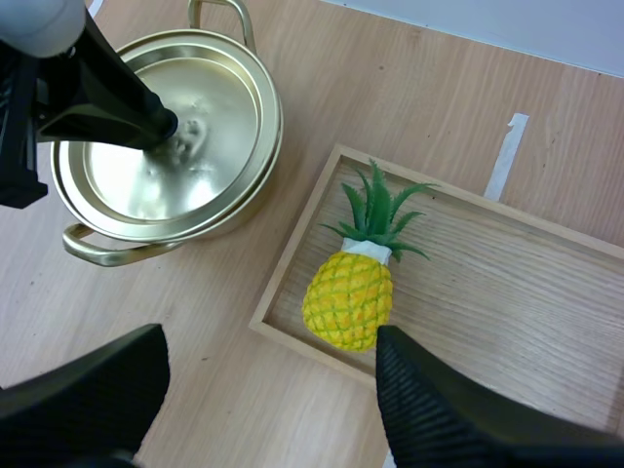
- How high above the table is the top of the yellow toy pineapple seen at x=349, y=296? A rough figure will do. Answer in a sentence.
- Measured up from the table, the highest point of the yellow toy pineapple seen at x=349, y=296 is at 67 mm.
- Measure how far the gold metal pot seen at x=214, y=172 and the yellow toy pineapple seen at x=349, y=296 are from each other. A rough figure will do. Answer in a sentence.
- The yellow toy pineapple seen at x=349, y=296 lies at a distance from the gold metal pot seen at x=214, y=172 of about 125 mm.
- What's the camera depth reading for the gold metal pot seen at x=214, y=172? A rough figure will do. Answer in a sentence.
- The depth at the gold metal pot seen at x=214, y=172 is 260 mm.
